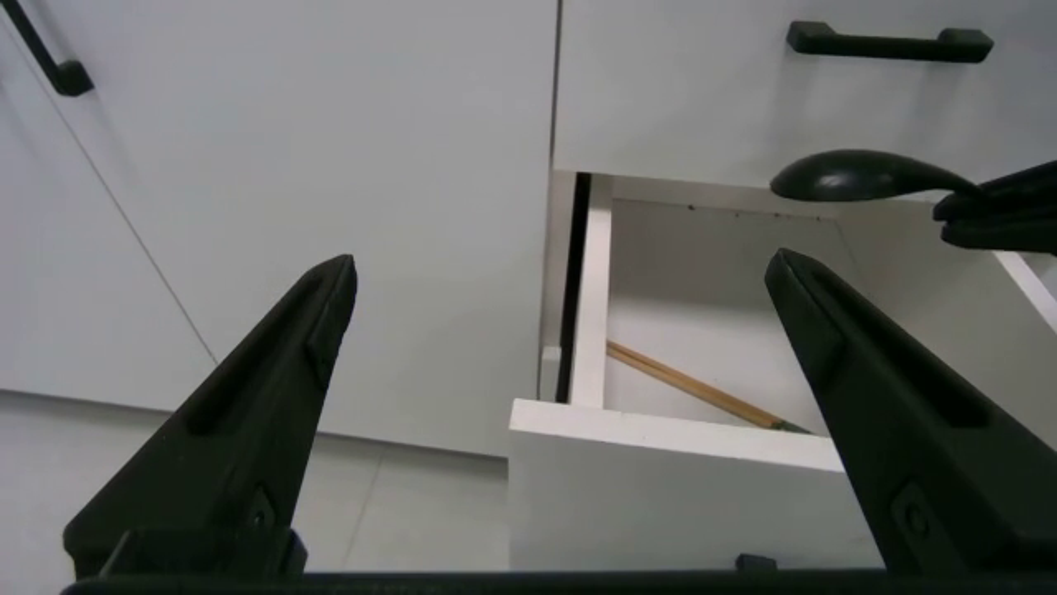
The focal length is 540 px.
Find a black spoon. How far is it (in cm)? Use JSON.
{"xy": [849, 174], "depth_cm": 25.4}
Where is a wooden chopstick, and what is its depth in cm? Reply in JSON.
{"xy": [618, 352], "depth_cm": 50.7}
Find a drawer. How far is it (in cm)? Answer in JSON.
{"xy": [696, 104], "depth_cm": 36.1}
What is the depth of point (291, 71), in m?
0.377
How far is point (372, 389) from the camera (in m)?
0.624
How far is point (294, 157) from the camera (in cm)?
42.5
